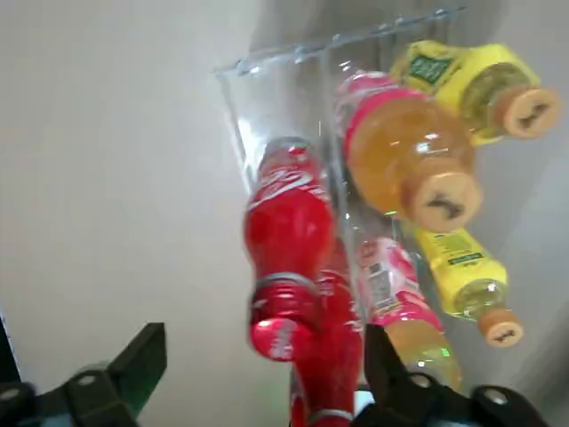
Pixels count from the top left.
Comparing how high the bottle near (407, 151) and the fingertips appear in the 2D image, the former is higher.
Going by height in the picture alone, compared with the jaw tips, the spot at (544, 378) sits lower.
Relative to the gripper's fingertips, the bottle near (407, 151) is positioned 6.5 centimetres right, 8.1 centimetres up and 1.8 centimetres forward.
